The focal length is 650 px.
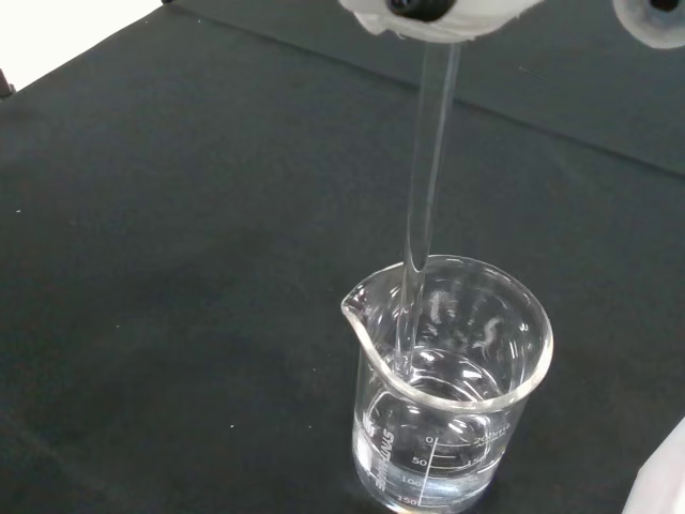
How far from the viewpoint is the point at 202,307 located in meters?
0.358

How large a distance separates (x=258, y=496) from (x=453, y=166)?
259 mm

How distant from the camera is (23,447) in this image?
0.986 ft

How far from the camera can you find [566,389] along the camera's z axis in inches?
13.01

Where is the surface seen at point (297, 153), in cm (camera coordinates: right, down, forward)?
(-3.4, -7.2, 45.3)

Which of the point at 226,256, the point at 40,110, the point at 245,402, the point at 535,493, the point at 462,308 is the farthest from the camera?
the point at 40,110

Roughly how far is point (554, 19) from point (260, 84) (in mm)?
280

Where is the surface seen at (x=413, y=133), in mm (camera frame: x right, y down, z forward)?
(49, -90, 474)

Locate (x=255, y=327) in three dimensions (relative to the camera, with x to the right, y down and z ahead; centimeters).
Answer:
(-4.8, 3.7, 35.1)

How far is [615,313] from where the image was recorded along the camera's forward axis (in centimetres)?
36.5

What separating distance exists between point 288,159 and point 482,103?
0.161m

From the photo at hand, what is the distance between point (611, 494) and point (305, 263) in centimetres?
19.6

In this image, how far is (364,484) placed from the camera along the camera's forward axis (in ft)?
0.957

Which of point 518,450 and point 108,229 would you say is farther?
point 108,229

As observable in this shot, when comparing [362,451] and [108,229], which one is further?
[108,229]

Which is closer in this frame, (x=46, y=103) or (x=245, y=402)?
(x=245, y=402)

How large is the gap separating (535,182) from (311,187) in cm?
15.0

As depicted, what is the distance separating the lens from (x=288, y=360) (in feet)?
1.104

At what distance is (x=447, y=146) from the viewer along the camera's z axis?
0.464 meters

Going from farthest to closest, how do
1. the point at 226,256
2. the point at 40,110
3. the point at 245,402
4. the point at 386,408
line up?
the point at 40,110 → the point at 226,256 → the point at 245,402 → the point at 386,408

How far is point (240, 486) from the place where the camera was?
11.44 inches

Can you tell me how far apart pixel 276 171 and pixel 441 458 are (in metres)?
0.249

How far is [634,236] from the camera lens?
1.337 feet
